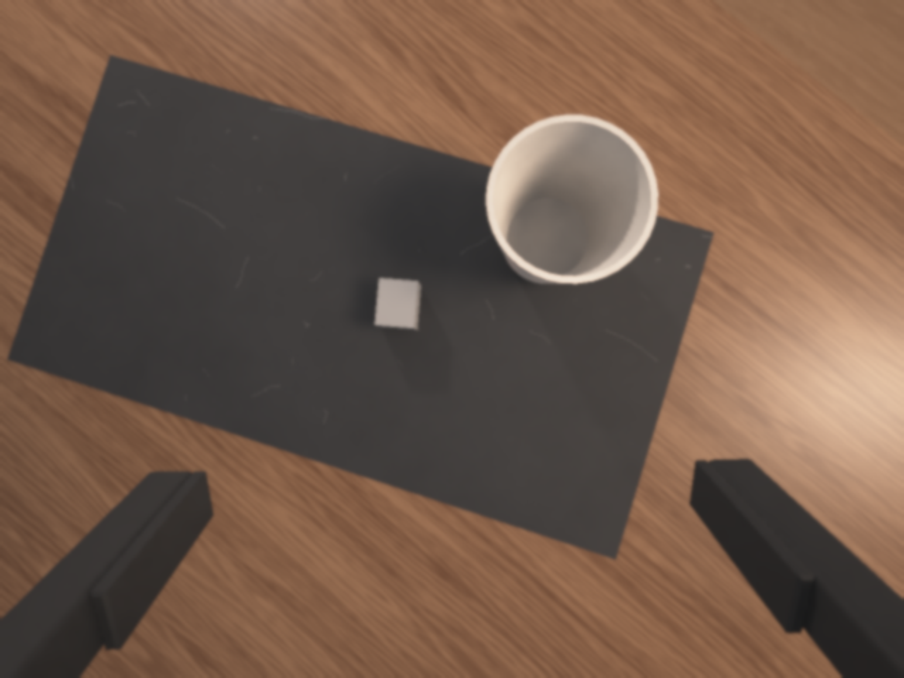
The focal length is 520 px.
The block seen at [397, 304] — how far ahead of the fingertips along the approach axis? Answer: I'd say 21.1 cm.
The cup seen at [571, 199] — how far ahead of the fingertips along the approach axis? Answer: I'd say 23.5 cm.
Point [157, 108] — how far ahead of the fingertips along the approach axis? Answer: I'd say 27.9 cm.
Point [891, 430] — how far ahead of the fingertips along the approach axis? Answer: I'd say 19.0 cm.
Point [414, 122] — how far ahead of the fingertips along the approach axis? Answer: I'd say 26.8 cm.
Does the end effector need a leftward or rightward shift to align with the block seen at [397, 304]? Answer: For the block seen at [397, 304], it's left.
